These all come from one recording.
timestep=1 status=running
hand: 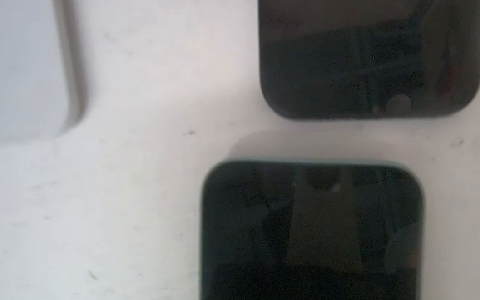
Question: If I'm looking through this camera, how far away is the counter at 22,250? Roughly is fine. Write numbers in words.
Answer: Thirteen centimetres.

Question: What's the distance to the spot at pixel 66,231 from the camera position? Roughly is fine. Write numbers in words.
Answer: Twelve centimetres.

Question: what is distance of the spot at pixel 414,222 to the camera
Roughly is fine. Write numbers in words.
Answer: Nine centimetres.

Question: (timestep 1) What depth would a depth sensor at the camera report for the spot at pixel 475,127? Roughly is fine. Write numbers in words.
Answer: Nine centimetres.

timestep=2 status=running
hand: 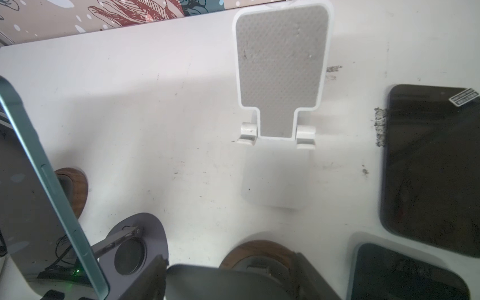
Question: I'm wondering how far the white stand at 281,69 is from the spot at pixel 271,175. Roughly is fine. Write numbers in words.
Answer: Ten centimetres.

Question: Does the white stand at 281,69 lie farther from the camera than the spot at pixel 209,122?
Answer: No.

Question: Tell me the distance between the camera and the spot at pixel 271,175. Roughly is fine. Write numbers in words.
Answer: Twenty-one centimetres.

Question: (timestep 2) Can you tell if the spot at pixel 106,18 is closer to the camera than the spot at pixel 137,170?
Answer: No.

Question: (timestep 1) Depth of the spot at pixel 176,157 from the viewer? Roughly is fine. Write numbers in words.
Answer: Twelve centimetres.

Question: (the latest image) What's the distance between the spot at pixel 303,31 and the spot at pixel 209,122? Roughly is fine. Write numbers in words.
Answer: Fifteen centimetres.

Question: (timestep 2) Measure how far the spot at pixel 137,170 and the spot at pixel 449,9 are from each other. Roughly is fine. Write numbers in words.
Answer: Forty-four centimetres.

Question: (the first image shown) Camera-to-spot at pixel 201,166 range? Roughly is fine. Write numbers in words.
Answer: Eleven centimetres.

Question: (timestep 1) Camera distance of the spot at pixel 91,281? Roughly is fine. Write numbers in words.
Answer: Twelve centimetres.

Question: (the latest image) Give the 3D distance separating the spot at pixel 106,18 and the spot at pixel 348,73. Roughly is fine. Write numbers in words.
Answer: Fifty-one centimetres.

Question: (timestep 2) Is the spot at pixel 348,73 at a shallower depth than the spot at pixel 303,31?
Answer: No.

